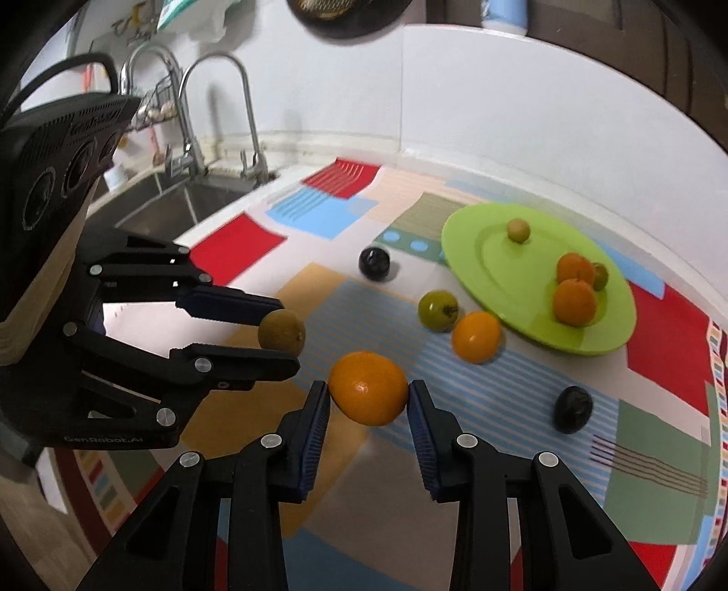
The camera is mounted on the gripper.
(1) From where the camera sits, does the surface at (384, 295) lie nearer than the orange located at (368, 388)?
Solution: Nope
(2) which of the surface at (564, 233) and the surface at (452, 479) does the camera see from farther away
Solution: The surface at (564, 233)
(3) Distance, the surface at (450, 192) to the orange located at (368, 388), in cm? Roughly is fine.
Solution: 31 cm
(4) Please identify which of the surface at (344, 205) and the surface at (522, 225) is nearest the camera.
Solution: The surface at (522, 225)
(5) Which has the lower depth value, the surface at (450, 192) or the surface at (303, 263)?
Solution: The surface at (303, 263)
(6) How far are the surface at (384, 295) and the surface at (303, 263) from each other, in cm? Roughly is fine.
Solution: 8 cm
